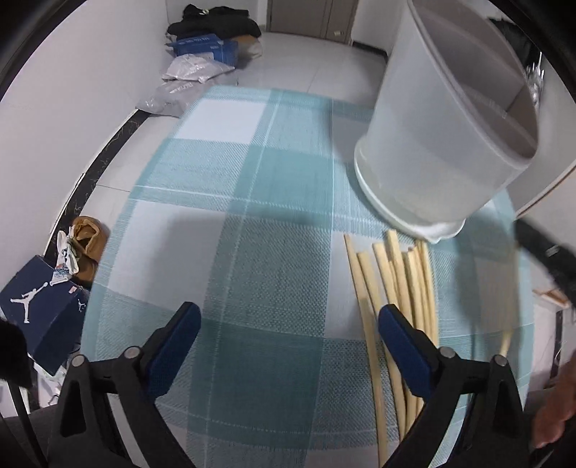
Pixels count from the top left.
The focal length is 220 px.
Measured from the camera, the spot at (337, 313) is 13.4 cm away.
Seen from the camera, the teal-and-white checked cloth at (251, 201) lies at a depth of 15.9 cm.
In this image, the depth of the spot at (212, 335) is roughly 12.0 cm.
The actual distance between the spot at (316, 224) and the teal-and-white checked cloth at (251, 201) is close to 5.0 cm.
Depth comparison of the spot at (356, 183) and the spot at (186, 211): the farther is the spot at (356, 183).
